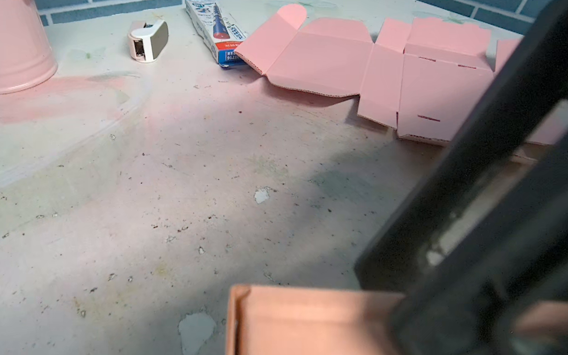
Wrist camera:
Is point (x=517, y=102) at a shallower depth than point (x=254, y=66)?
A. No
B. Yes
B.
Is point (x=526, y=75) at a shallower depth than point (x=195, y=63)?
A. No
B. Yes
B.
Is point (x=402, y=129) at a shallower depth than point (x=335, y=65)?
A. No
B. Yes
B.
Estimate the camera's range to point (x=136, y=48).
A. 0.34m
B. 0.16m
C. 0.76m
A.
